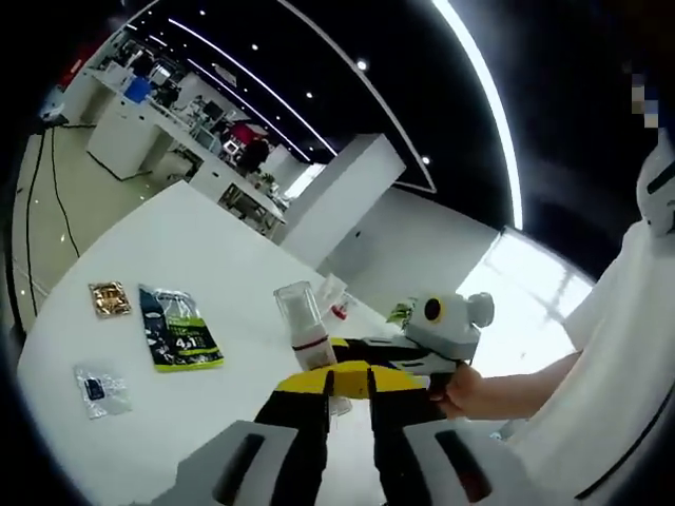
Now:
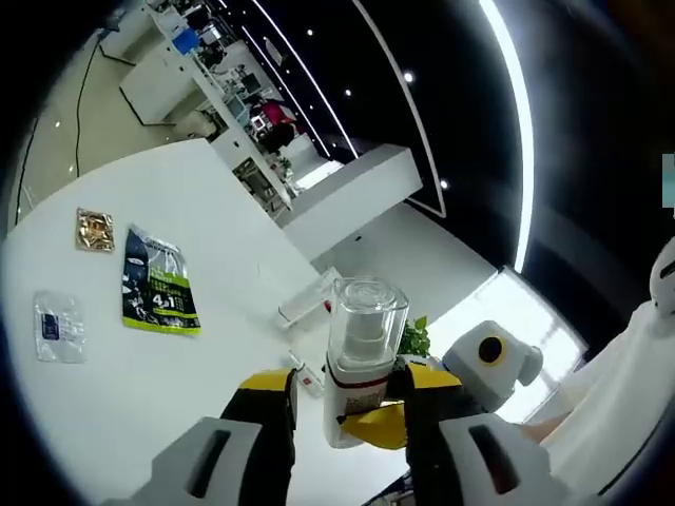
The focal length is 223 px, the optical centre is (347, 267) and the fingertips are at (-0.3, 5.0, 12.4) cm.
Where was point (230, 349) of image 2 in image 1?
[254, 370]
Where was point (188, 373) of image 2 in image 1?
[221, 399]
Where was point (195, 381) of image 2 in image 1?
[229, 404]
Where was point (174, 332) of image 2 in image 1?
[202, 367]
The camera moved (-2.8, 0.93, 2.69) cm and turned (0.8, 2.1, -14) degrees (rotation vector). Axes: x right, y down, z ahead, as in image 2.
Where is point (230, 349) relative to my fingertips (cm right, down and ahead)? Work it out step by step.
In image 1: (254, 370)
Lens distortion: large, but it mostly cancels out here
Without the rotation = (254, 370) rotated by (-0.8, -2.1, 14) degrees = (220, 348)
Shift in x = 220 - 230 = -10 px
Pixels from centre = 220 - 347 = -127 px
Depth = (focal length * move right - pixels from centre * move ahead) / shift = (223 * (-2.8) - (-127) * 2.69) / (-10) = (-624.4 - (-341.63)) / (-10) = -282.77 / (-10) = 28.3 cm
Right of the camera ≈ -17.5 cm
Down from the camera ≈ 12.1 cm
From the fingertips = (right, down, depth) - fingertips = (-17.5, 12.1, 28.3) - (-0.3, 5.0, 12.4) = (-17.2, 7.1, 15.9) cm
Is that point where the fingertips would close? no
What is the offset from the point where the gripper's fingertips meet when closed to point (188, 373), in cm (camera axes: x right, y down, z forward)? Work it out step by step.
In image 1: (221, 399)
Lens distortion: too large to triangulate
Estimated depth ≈ 18.6 cm
Right of the camera ≈ -18.3 cm
Down from the camera ≈ 12.2 cm
From the fingertips = (right, down, depth) - fingertips = (-18.3, 12.2, 18.6) - (-0.3, 5.0, 12.4) = (-18.0, 7.2, 6.2) cm
Is that point where the fingertips would close? no
